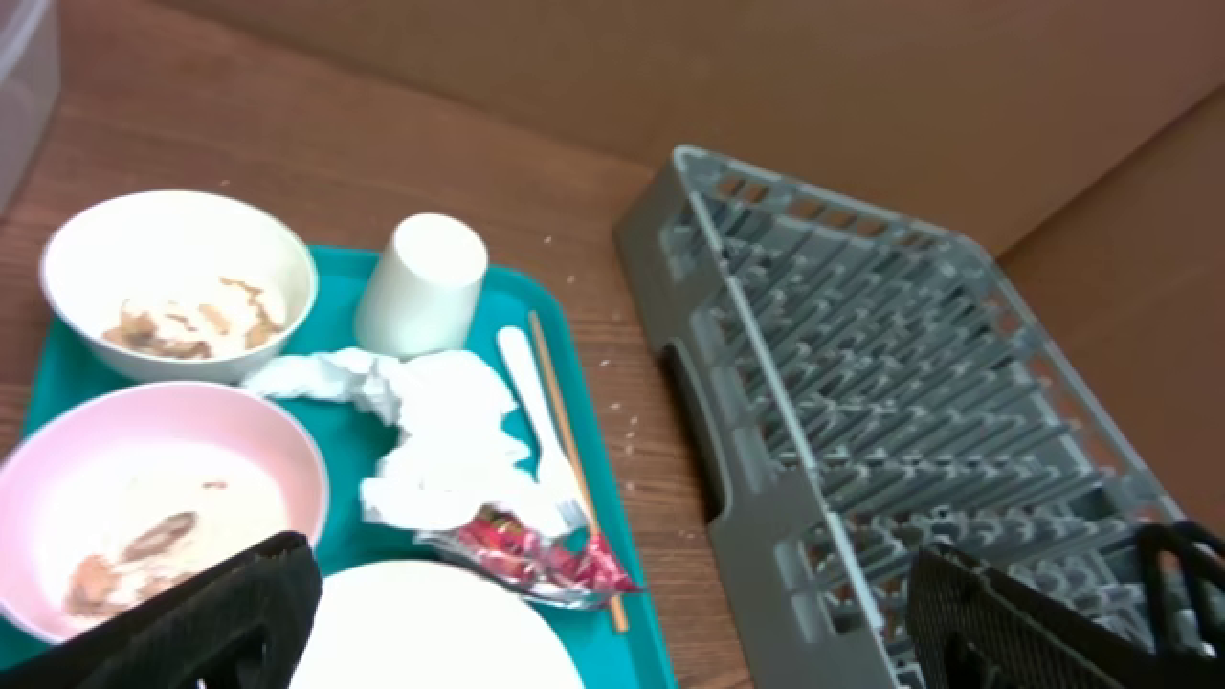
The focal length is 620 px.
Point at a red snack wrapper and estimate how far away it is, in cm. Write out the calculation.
Location: (571, 580)
Opposite edges: (418, 532), (638, 586)
Size in pixels = √((638 − 418)² + (586 − 532)²) = 227 px
Real size ≈ 12.4 cm
Depth = focal length × real size ÷ size in pixels = 620 × 12.4 ÷ 227 = 33.9 cm
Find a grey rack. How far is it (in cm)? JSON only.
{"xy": [904, 427], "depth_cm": 55.1}
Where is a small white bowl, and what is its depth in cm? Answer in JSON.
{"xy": [146, 238], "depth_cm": 34.8}
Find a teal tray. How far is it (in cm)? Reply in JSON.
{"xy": [619, 659], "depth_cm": 36.4}
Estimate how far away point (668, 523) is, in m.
0.44
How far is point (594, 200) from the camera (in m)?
0.64
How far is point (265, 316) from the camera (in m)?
0.37
